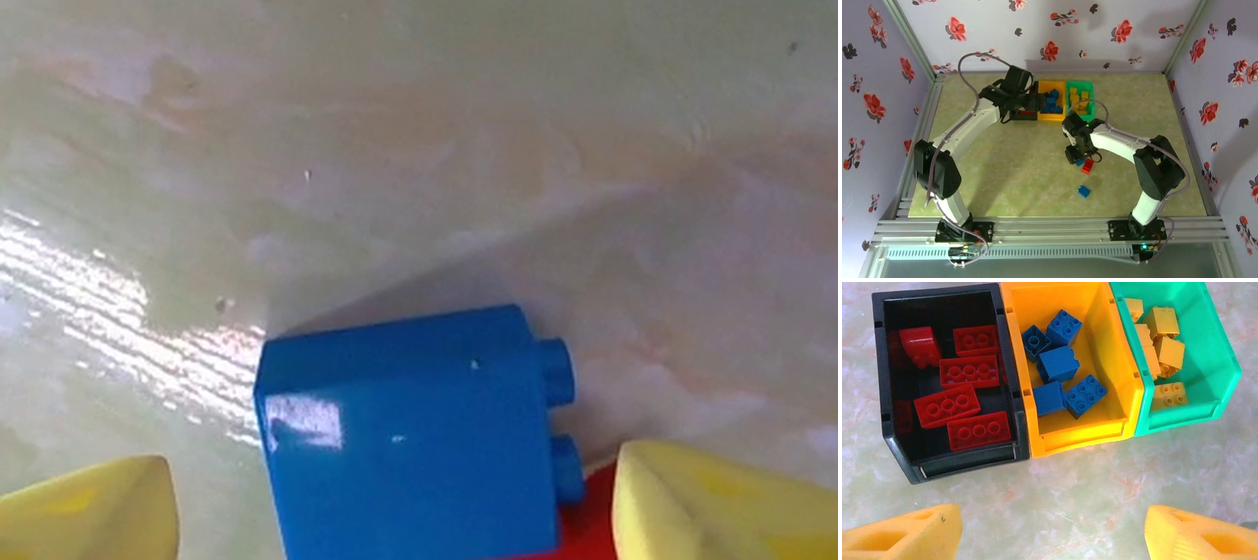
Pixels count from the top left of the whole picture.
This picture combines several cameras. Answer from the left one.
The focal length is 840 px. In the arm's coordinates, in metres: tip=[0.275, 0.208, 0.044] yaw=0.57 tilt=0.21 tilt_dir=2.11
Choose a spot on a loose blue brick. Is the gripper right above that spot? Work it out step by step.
Loose blue brick: pixel (408, 444)
Where the gripper would land: (391, 397)
Gap right in the image ≈ 0.002 m
Gap up in the image ≈ -0.007 m
Image right, in the arm's axes = (cos(yaw), sin(yaw)) = (cos(0.57), sin(0.57)) = (0.842, 0.540)
Image up, in the arm's axes = (-sin(yaw), cos(yaw)) = (-0.540, 0.842)
Move = gap right * image right + gap up * image up = 0.002 * (0.842, 0.540) + (-0.007) * (-0.540, 0.842) = (0.005, -0.005) m
New position = tip + move = (0.275, 0.208) + (0.005, -0.005) = (0.280, 0.203) m
Distance to move = sqrt(0.005^2 + (-0.005)^2) = 0.007 m
Lined up (within 0.02 m)? 0.007 < 0.02, so yes
